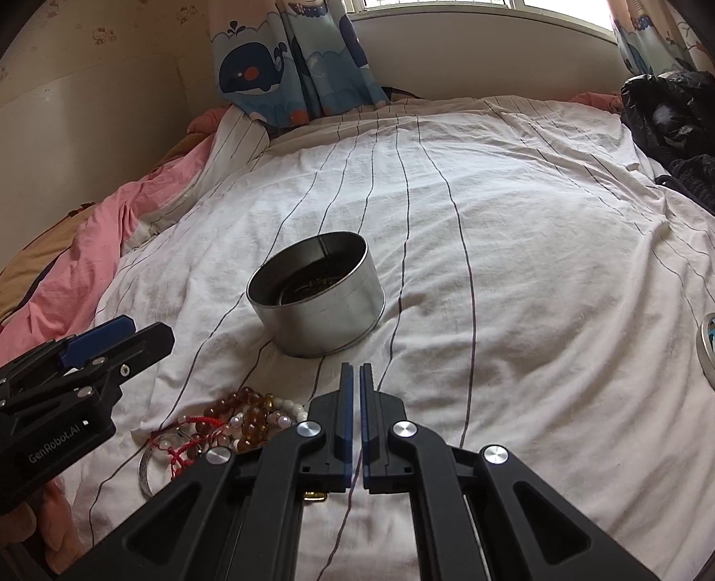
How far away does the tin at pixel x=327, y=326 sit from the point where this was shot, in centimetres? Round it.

19 centimetres

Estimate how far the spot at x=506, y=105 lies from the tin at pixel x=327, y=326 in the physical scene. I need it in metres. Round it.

0.84 metres

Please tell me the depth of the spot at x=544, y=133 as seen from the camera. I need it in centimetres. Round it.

48 centimetres

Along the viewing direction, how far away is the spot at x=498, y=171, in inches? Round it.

16 inches

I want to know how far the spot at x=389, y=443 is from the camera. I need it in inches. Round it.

3 inches

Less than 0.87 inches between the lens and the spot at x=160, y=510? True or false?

false

